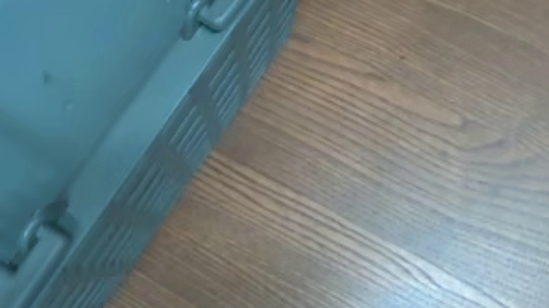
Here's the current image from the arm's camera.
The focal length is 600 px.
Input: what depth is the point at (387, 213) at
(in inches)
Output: Around 19.1 in.
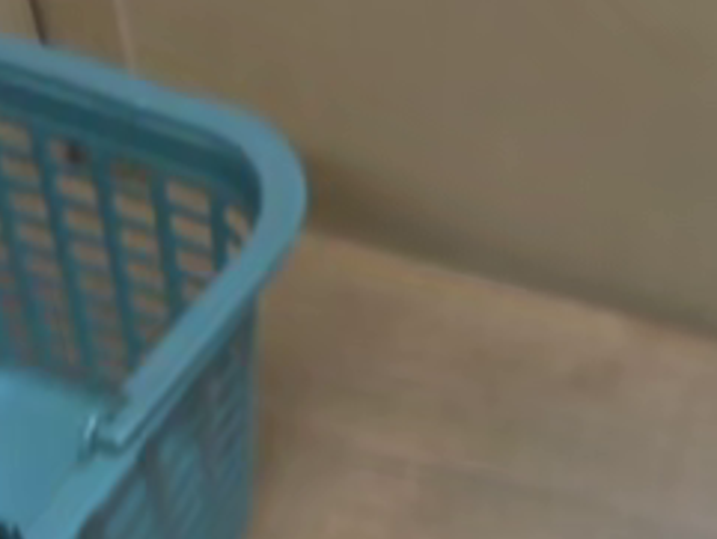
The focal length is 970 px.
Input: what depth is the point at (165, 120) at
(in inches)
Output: Around 18.5 in.
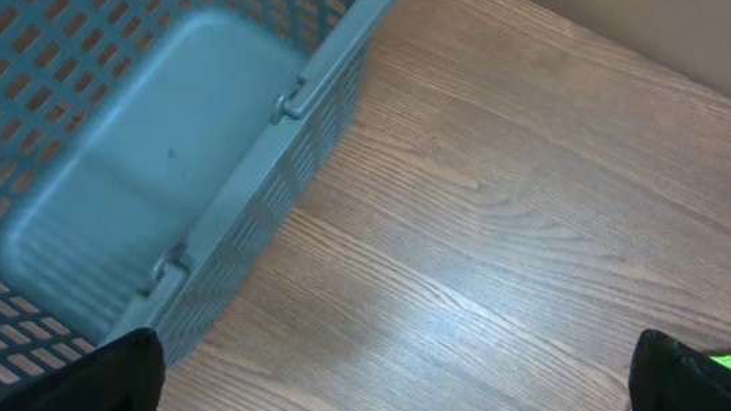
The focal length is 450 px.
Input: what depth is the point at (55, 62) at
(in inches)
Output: Around 16.2 in.
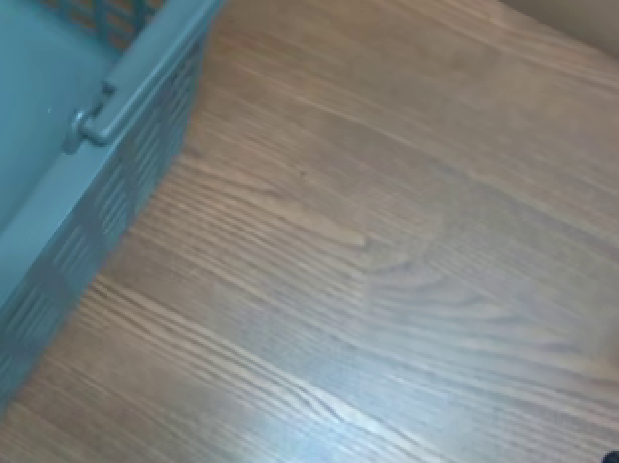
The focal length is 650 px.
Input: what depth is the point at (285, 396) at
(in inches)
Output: Around 18.8 in.
